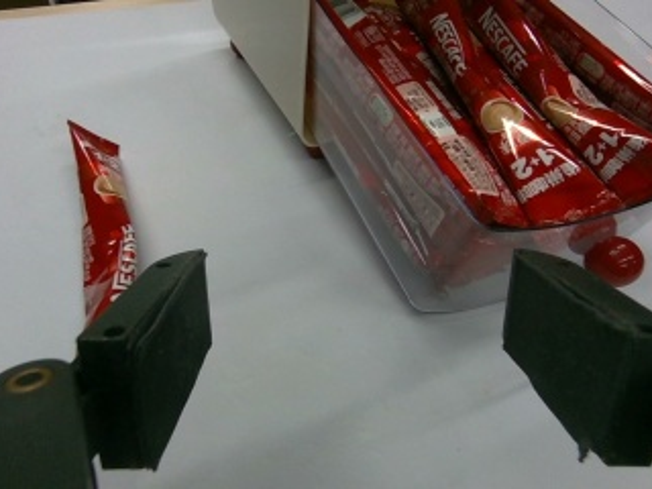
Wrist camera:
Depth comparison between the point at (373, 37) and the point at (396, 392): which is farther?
the point at (373, 37)

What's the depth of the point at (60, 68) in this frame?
0.282 metres

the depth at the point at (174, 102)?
0.261 metres

